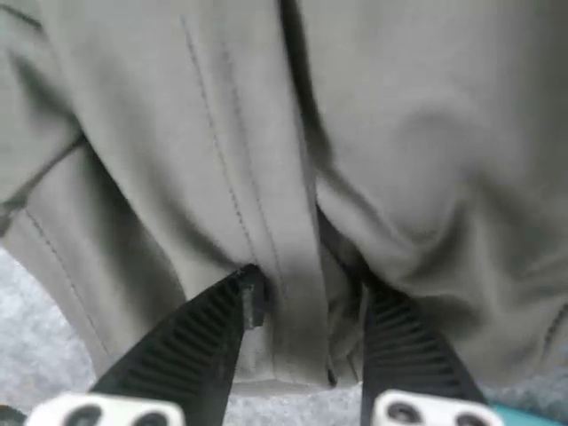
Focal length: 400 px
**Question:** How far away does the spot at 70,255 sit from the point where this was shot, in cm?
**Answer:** 11.5 cm, roughly.

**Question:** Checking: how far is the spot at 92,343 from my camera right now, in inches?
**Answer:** It's roughly 5.0 in from the lens.

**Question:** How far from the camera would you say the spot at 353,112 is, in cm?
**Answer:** Around 9.6 cm.

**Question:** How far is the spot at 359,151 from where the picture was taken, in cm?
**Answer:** Roughly 10.1 cm from the viewpoint.

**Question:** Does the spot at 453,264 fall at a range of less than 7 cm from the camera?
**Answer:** no

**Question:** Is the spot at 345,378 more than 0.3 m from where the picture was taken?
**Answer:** no

